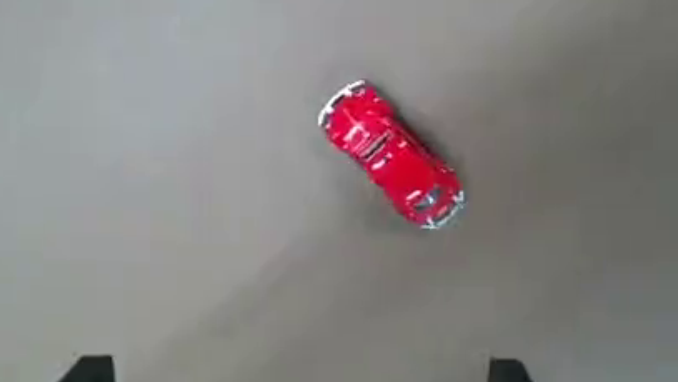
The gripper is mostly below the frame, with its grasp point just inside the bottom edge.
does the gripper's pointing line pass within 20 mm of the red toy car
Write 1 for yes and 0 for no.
0

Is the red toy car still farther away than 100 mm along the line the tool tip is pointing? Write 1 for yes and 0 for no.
1

